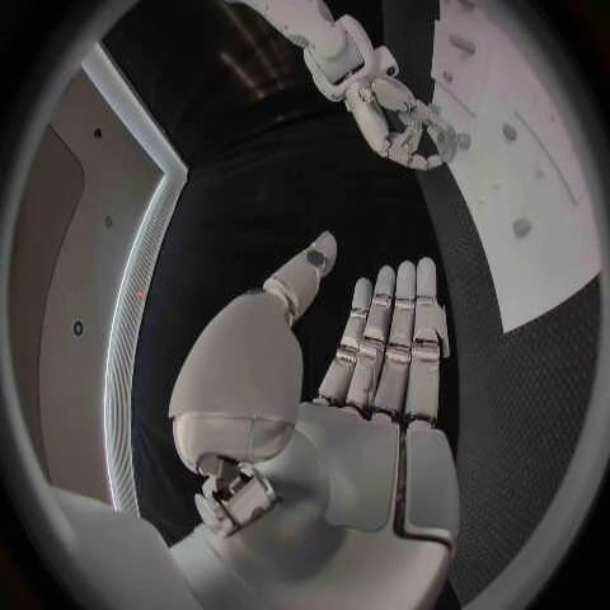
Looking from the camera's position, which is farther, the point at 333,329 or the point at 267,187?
the point at 267,187

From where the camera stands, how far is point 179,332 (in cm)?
83.2

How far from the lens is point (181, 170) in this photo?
49.88 inches

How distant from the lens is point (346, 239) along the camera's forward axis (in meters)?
0.73

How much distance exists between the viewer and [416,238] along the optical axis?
647 mm

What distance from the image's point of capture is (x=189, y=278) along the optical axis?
0.93 m

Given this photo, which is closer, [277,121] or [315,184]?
[315,184]

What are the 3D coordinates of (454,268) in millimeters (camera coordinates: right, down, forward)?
(284, -56, 261)

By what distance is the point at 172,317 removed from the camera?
0.88m

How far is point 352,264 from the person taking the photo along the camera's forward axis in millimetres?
693

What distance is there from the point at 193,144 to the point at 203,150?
0.418ft

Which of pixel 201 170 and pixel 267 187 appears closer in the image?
pixel 267 187

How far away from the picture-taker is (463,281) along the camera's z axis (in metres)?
0.23

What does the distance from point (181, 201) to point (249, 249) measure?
46.66 inches

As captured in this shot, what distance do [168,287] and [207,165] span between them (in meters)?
1.11

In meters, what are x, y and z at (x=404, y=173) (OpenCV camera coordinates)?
(0.540, -0.588, 0.770)

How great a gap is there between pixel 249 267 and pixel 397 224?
0.72m

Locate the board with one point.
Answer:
(547,242)
